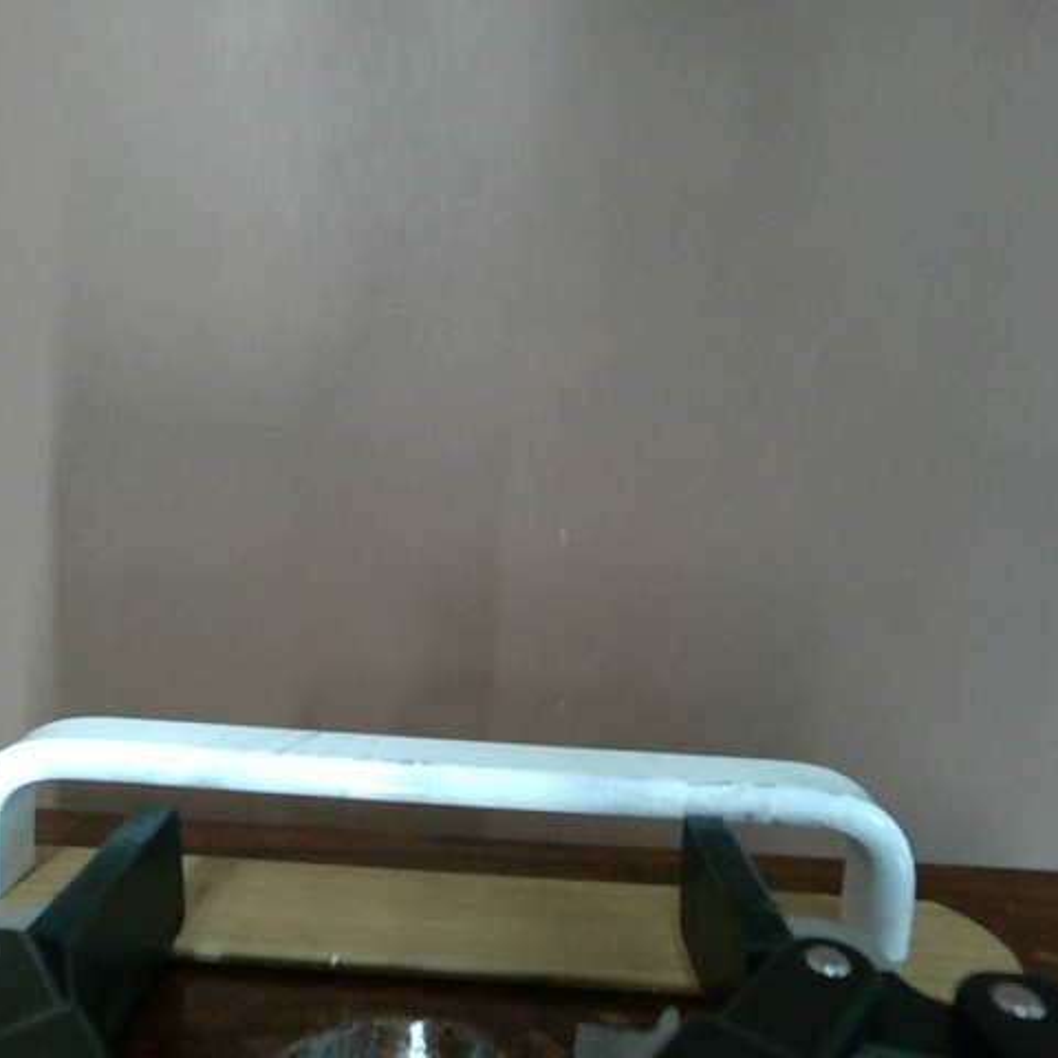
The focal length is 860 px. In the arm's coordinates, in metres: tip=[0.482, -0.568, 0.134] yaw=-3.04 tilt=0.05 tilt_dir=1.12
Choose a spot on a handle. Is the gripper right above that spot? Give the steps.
Handle: pixel (433, 768)
Where the gripper would land: (465, 658)
Error right in the image ≈ 0.004 m
Error up in the image ≈ 0.025 m (as if seen from straight overhead; perspective puts the point's pixel below the landing spot)
Image right, in the arm's axes = (cos(yaw), sin(yaw)) = (cos(-3.04), sin(-3.04)) = (-0.995, -0.101)
Image up, in the arm's axes = (-sin(yaw), cos(yaw)) = (0.101, -0.995)
Move = error right × image right + error up × image up = 0.004 × (-0.995, -0.101) + 0.025 × (0.101, -0.995) = (-0.001, -0.025) m
New position = tip + move = (0.482, -0.568) + (-0.001, -0.025) = (0.481, -0.593) m
Length of the move = √((-0.001)² + (-0.025)²) = 0.025 m
Lined up (within 0.02 m)? 0.025 ≥ 0.02, so no
